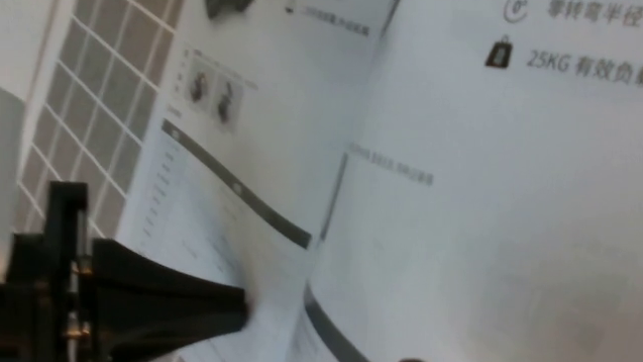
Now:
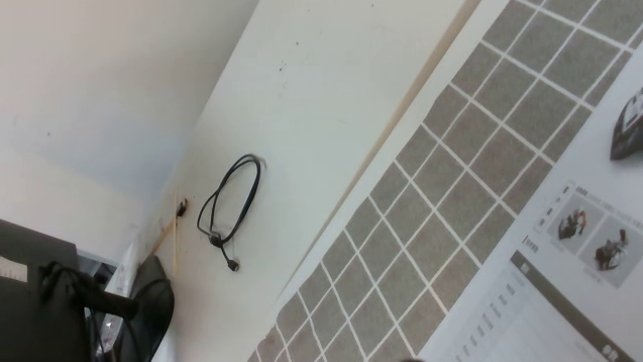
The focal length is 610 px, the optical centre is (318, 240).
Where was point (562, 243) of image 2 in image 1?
[196, 105]
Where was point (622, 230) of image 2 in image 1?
[227, 83]
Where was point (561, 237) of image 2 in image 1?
[194, 99]
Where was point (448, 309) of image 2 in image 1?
[126, 193]
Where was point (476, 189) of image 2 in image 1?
[125, 72]
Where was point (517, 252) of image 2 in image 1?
[165, 121]
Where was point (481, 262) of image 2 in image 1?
[142, 140]
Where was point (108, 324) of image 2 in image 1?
out of view
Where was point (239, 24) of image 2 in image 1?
out of view
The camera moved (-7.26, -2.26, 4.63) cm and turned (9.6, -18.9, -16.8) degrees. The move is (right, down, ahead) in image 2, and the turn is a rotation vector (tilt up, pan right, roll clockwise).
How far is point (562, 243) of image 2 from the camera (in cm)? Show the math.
In image 1: (196, 105)
Lens distortion: small
With the camera's turn undone = (196, 105) rotated by (-9.6, 18.9, 16.8) degrees = (426, 210)
Parallax in x = 426 - 562 = -136 px
Pixels from centre = 426 - 318 = 108 px
Depth = (focal length * move right - pixels from centre * move ahead) / parallax = (610 * (-7.26) - 108 * 4.63) / (-136) = (-4428.6 - 500.04) / (-136) = -4928.64 / (-136) = 36.2 cm
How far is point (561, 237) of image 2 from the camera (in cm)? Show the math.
In image 1: (194, 99)
Lens distortion: small
With the camera's turn undone = (194, 99) rotated by (-9.6, 18.9, 16.8) degrees = (426, 204)
Parallax in x = 426 - 561 = -135 px
Pixels from centre = 426 - 318 = 108 px
Depth = (focal length * move right - pixels from centre * move ahead) / parallax = (610 * (-7.26) - 108 * 4.63) / (-135) = (-4428.6 - 500.04) / (-135) = -4928.64 / (-135) = 36.5 cm
